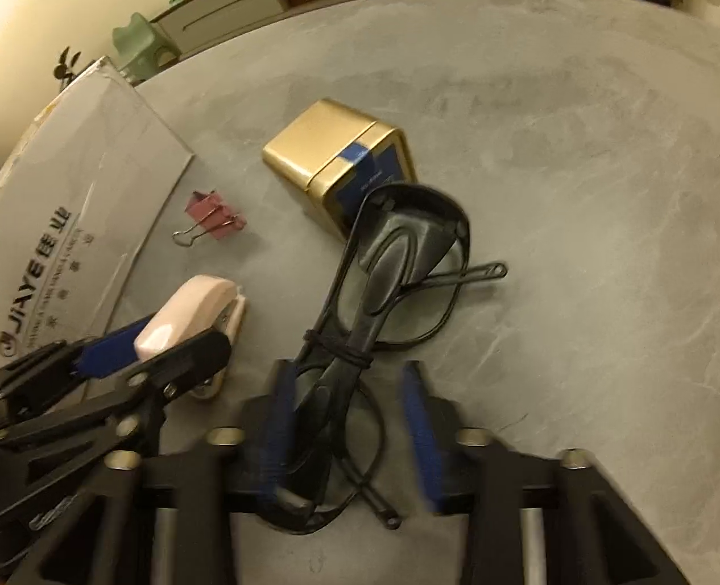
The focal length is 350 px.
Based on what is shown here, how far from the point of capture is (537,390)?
12.0cm

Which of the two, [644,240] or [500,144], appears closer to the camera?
[644,240]

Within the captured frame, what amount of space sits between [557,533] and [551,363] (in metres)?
0.078

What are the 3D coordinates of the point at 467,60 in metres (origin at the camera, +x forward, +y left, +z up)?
(0.205, -0.080, 0.166)

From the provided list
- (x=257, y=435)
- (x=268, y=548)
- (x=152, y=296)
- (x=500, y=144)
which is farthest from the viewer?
(x=152, y=296)

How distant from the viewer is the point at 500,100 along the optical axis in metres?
0.181

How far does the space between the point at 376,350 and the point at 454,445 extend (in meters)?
0.070

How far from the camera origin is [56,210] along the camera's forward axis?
6.09 inches

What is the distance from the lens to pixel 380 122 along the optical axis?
0.444 feet

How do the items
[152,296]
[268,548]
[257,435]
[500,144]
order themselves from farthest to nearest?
[152,296]
[500,144]
[268,548]
[257,435]

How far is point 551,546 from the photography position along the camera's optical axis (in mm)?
55

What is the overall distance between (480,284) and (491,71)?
0.521 feet

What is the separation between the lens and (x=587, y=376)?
115 millimetres

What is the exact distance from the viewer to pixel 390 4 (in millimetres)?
280

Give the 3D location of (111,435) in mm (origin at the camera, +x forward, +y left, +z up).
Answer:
(71, 66, -39)

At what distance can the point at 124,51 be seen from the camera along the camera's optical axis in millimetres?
1309

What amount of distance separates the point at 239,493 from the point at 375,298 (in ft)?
0.263

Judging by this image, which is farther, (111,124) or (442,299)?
(111,124)

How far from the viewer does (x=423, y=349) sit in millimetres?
141

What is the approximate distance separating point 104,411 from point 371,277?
0.103m

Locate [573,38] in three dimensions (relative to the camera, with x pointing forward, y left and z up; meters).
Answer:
(0.187, -0.176, 0.200)

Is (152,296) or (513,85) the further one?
(152,296)

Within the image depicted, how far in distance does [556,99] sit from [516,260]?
4.75 inches
